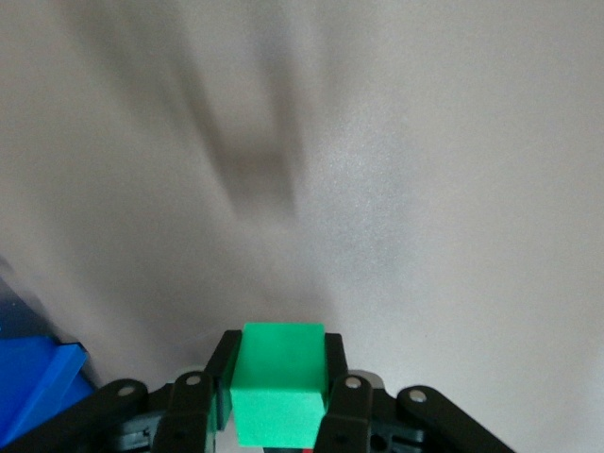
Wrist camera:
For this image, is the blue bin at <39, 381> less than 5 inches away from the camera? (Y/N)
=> N
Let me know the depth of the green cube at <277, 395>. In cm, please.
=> 11.9 centimeters
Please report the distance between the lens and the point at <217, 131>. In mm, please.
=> 186 millimeters
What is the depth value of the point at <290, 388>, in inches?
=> 4.7 inches
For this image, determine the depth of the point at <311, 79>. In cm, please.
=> 17.3 centimeters
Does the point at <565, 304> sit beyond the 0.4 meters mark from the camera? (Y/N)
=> N
